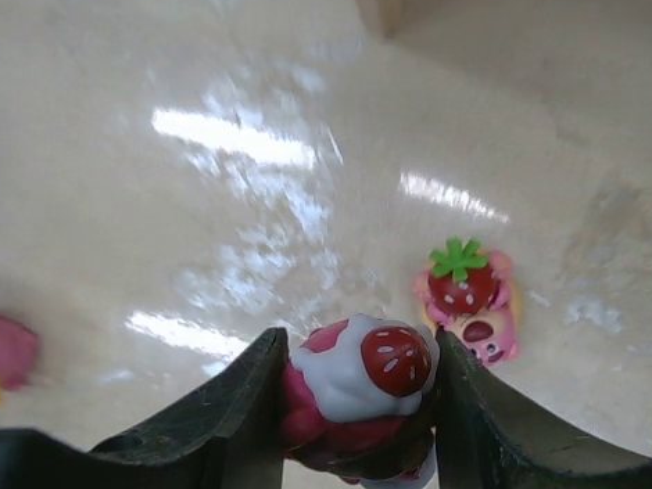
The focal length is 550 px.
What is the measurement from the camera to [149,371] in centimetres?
31.8

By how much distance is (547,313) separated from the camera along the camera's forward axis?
0.909ft

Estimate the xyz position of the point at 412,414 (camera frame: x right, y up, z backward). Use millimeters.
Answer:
(19, -37, -115)

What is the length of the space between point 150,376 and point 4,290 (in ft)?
0.340

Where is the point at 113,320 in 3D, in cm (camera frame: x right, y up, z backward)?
(-12.3, -4.5, -32.3)

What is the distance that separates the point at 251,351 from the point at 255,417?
1.49 inches

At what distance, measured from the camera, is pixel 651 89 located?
26.9 cm

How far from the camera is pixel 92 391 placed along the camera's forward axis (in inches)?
12.79

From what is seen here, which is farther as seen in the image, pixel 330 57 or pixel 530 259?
pixel 330 57

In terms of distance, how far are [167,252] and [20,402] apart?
131 millimetres

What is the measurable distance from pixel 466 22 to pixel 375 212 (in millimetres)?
110

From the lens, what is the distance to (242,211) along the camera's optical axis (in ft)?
1.012

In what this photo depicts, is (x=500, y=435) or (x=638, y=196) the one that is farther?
(x=638, y=196)

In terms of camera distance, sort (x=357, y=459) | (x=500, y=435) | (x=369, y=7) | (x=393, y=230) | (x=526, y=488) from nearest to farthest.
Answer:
(x=526, y=488), (x=500, y=435), (x=357, y=459), (x=369, y=7), (x=393, y=230)

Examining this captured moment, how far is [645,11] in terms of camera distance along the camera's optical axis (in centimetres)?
27.0

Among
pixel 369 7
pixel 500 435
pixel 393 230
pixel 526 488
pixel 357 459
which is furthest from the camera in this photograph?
pixel 393 230

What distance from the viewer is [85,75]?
12.85 inches

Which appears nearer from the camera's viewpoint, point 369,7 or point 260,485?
point 260,485

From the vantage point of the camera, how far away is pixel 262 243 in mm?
306

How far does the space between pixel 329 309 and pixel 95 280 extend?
0.455ft

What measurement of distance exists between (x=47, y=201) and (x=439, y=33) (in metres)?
0.241

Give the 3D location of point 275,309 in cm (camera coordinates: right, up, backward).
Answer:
(-2.8, -3.6, -30.5)

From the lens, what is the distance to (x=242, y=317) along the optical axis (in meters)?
0.308
